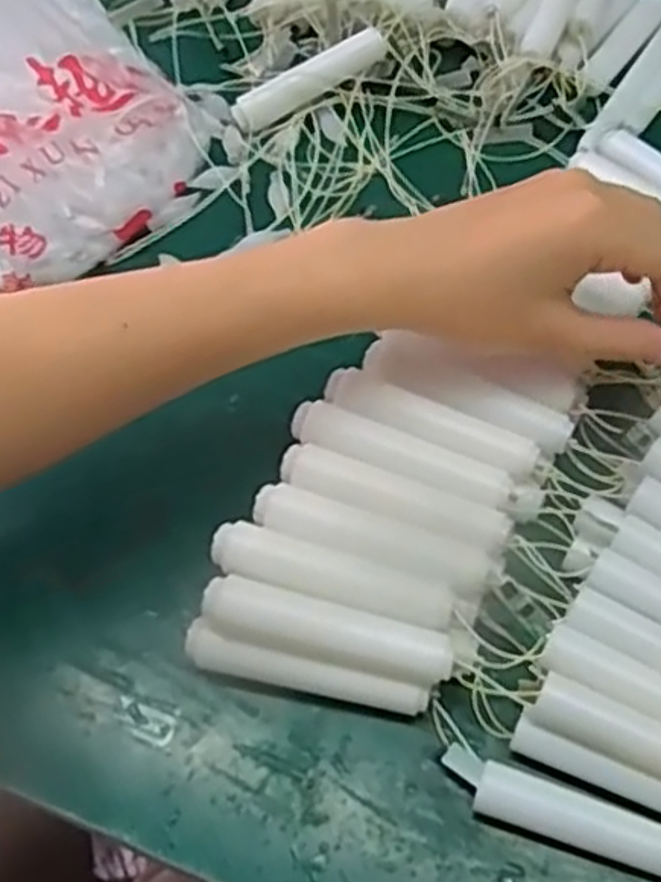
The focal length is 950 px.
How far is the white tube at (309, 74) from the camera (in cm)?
52.1
